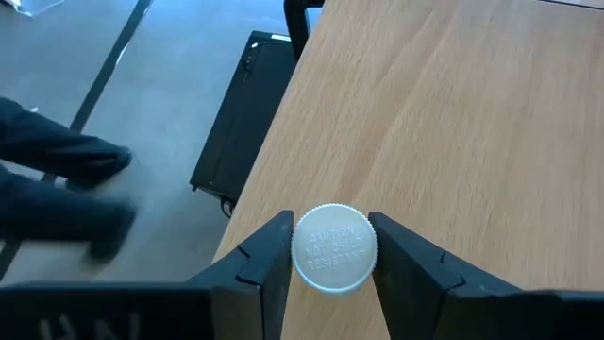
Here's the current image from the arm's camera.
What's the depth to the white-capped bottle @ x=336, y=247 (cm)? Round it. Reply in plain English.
About 9 centimeters from the camera.
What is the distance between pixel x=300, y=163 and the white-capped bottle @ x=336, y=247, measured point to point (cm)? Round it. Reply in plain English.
9 centimeters
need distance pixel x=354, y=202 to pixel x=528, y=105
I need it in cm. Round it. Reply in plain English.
approx 11 centimeters
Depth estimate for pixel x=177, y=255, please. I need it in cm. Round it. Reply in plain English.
About 108 centimeters from the camera.
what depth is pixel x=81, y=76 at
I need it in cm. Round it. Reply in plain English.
Approximately 139 centimeters.
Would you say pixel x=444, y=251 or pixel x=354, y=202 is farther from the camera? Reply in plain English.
I think pixel x=354, y=202.
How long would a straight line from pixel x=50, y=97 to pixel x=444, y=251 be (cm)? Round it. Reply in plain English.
~180 centimeters
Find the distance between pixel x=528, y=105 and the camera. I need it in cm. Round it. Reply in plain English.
Somewhere near 17 centimeters.
